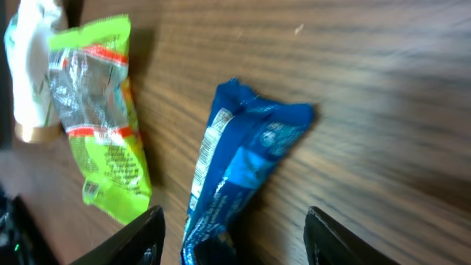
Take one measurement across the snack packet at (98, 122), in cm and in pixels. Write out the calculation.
Real size ~ 16.7 cm
Edges: (86, 24), (110, 215)
Size in pixels = sqrt((110 - 86)**2 + (215 - 24)**2) = 193 px
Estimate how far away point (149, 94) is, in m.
0.210
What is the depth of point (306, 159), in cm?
13.4
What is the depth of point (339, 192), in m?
0.125
